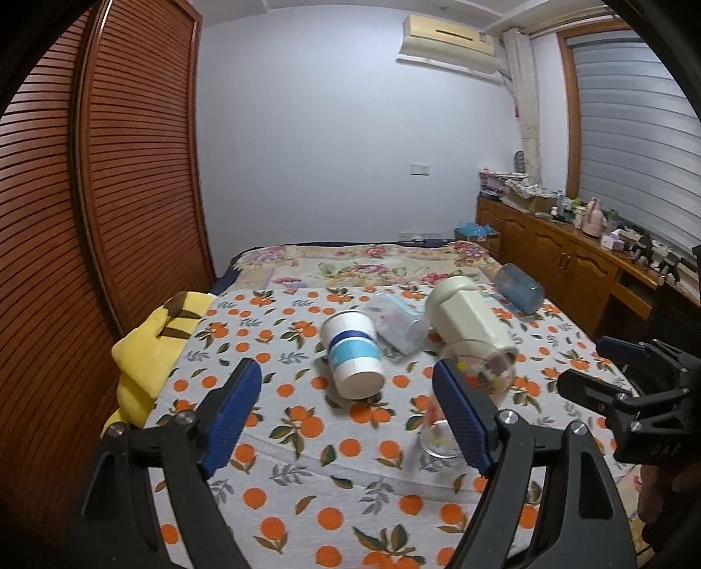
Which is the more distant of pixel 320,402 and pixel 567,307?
I think pixel 567,307.
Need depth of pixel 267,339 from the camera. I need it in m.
Roughly 0.37 m from the viewpoint.
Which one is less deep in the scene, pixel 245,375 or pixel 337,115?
Pixel 245,375 sits closer.
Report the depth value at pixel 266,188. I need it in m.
The camera is 2.01 m from pixel 266,188.
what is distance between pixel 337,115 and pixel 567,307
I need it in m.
Roughly 2.13 m in a straight line.
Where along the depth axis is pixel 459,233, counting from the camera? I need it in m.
Roughly 2.02 m from the viewpoint.
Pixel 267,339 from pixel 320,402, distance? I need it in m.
Approximately 0.14 m.
